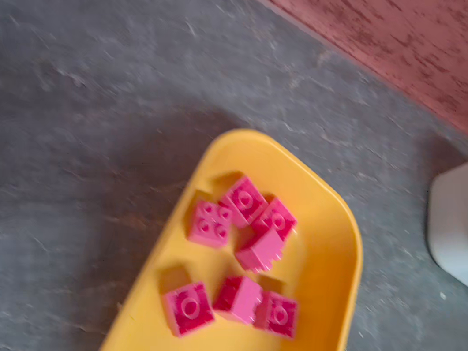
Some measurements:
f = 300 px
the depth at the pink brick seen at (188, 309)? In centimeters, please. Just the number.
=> 23.2
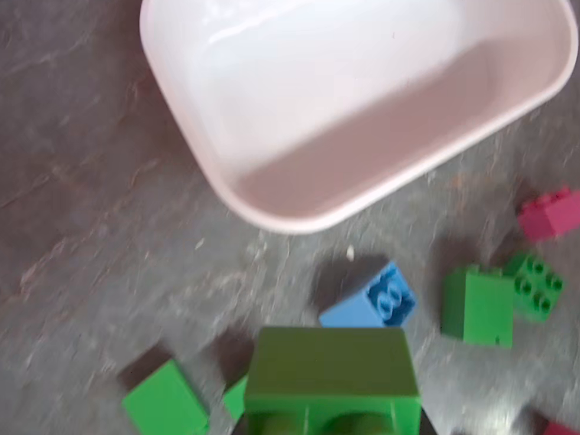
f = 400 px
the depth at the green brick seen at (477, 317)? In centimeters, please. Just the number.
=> 24.1
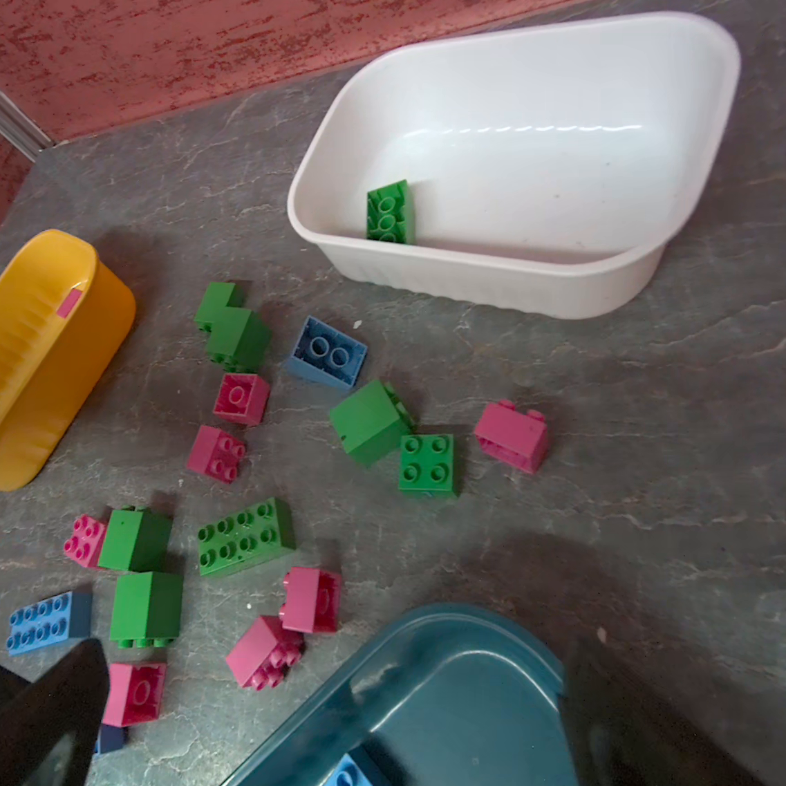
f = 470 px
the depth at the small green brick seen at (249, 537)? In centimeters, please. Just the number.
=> 30.4
